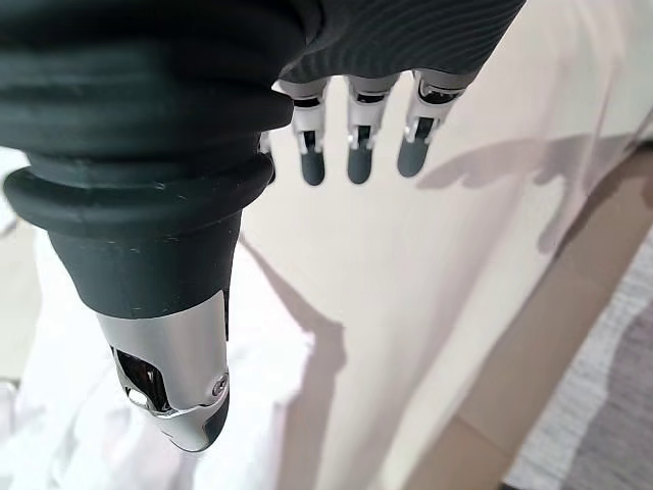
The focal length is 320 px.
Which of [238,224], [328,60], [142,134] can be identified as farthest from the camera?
[328,60]

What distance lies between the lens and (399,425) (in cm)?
26.0

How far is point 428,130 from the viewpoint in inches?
5.84

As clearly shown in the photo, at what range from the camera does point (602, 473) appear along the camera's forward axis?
0.309 metres

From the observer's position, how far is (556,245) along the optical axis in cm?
26.6

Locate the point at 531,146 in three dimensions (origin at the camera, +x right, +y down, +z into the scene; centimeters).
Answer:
(16.7, -8.7, 24.6)

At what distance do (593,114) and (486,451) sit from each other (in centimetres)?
28.2

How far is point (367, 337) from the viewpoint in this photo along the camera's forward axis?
0.248 m

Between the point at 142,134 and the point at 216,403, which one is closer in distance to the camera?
the point at 142,134

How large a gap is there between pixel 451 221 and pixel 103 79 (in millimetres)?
250

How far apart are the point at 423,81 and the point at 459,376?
0.240m

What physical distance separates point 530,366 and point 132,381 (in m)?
0.321

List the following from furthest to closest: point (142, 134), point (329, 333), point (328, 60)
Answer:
point (329, 333) > point (328, 60) > point (142, 134)

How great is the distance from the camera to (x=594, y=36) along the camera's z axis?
0.233 meters

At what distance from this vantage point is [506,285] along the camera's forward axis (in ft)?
0.865

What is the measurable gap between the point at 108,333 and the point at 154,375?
0.013m

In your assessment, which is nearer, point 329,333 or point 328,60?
point 328,60

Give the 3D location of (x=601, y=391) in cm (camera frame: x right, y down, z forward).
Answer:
(29.3, 13.2, 32.3)

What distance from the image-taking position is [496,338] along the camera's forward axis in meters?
0.273

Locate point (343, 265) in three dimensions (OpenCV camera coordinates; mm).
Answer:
(25, 4, 249)

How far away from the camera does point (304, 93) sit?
0.411 ft

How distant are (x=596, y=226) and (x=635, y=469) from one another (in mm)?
243

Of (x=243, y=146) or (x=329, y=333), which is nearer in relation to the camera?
(x=243, y=146)
